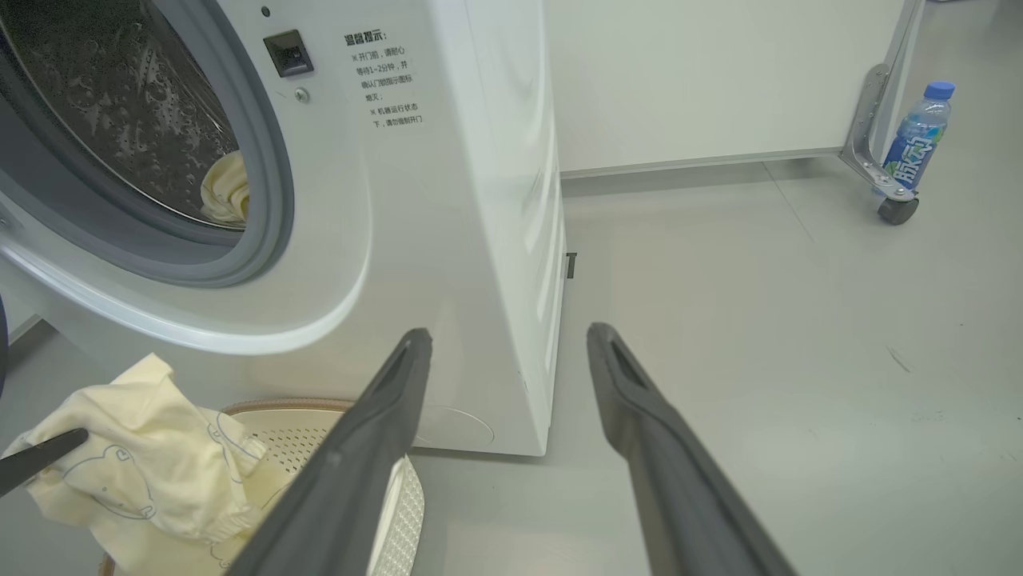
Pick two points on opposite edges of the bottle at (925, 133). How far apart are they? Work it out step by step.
True size ≈ 6.5 cm
Endpoints: (902, 122), (938, 140)
Size in pixels = sqrt((938 - 902)^2 + (140 - 122)^2) = 40 px
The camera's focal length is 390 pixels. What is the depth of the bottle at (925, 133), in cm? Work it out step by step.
Depth = focal length * true size / size in pixels = 390 * 6.5 / 40 = 63.4 cm
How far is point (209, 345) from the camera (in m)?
0.425
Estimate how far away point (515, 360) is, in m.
0.350
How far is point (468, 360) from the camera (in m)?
0.362
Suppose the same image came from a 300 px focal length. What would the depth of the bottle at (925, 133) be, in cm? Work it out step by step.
Depth = focal length * true size / size in pixels = 300 * 6.5 / 40 = 48.8 cm
